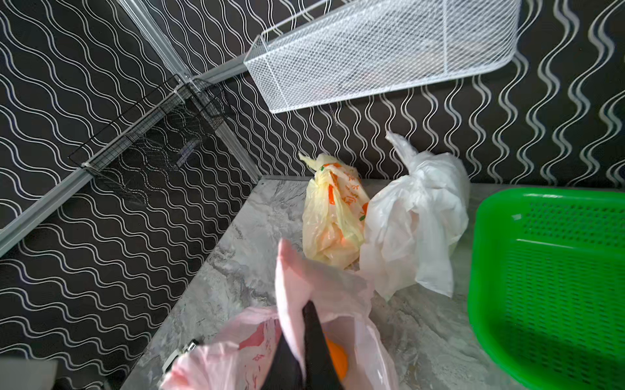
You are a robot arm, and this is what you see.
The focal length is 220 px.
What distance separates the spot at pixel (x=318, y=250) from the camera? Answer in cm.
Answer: Approximately 49.5 cm.
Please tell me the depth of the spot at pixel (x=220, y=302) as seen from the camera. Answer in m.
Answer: Its depth is about 0.592 m.
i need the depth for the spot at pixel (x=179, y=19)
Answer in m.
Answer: Maybe 0.579 m.
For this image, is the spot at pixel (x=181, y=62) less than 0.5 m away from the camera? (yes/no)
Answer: No
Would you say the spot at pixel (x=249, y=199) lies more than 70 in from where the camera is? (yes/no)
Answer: No
